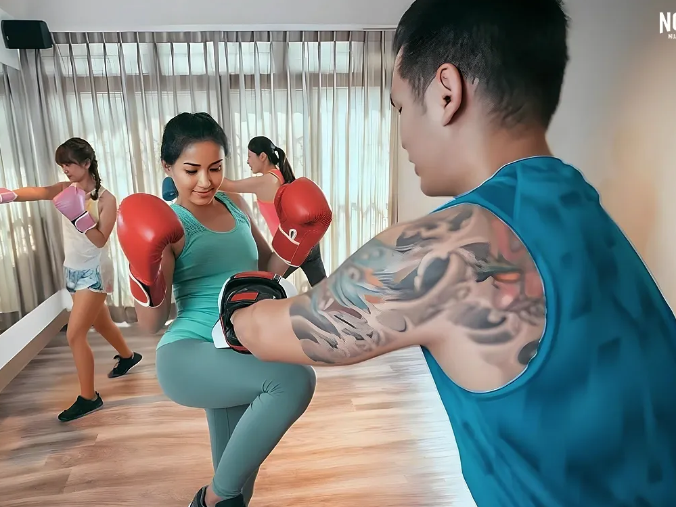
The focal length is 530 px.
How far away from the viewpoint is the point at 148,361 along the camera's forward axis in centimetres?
323

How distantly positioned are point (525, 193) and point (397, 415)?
2123 mm

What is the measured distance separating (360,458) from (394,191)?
235 cm

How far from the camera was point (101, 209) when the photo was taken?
2581mm

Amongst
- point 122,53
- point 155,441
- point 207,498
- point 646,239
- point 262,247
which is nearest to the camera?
point 207,498

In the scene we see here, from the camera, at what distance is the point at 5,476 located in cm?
205

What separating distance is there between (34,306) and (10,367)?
514 mm

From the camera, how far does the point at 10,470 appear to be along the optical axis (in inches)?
82.3

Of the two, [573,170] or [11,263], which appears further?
[11,263]

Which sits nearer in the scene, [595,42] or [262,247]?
[262,247]

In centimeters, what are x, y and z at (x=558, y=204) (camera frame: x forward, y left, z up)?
(59, -24, 5)

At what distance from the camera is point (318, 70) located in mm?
3824

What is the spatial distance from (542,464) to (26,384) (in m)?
3.04

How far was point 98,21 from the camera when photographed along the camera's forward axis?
11.4 feet

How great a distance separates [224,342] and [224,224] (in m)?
0.63

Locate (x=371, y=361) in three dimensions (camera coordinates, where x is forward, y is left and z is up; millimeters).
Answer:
(3210, -198, -651)

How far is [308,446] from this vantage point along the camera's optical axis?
7.42 ft

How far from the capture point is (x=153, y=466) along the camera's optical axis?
6.92 ft

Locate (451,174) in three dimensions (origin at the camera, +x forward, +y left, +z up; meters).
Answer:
(0.70, -0.15, 0.10)

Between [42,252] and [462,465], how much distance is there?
3.64 metres

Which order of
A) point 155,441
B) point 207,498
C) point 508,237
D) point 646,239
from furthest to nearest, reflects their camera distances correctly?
point 646,239, point 155,441, point 207,498, point 508,237

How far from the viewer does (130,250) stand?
1.31 m
